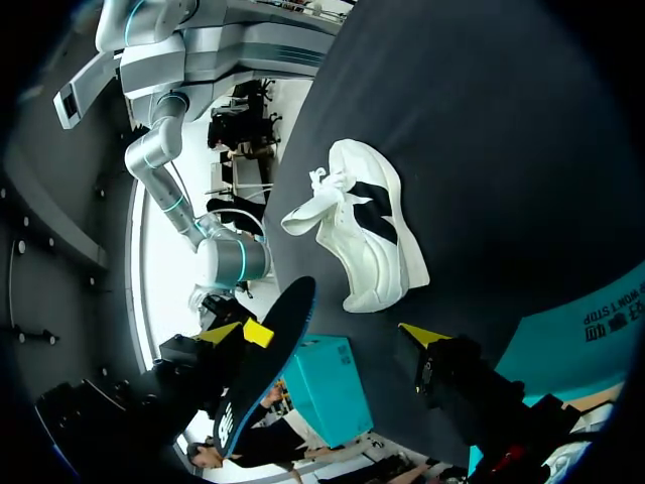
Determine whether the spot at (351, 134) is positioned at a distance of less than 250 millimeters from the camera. no
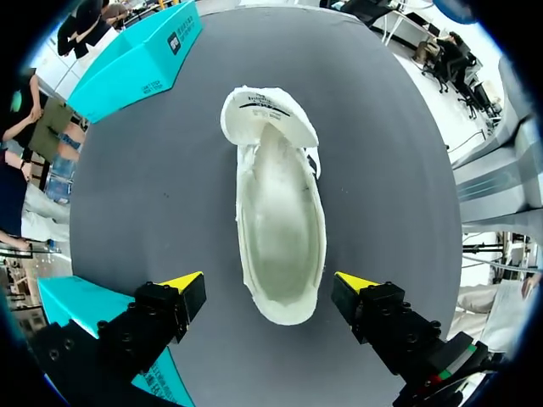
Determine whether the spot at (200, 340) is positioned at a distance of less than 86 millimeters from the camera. no
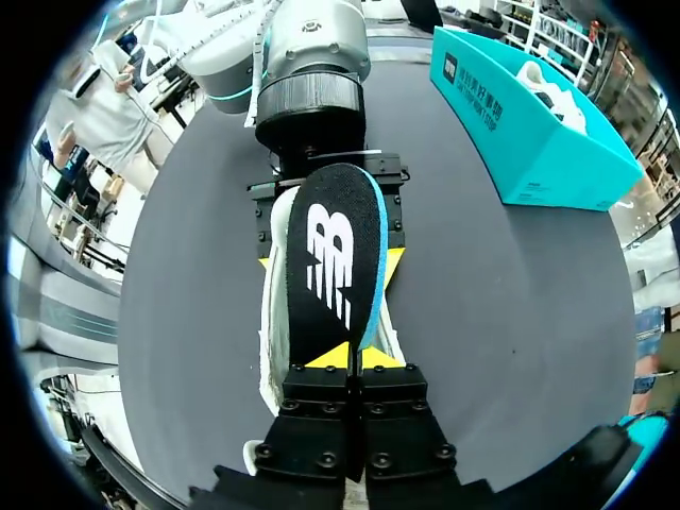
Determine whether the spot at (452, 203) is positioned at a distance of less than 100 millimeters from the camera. no
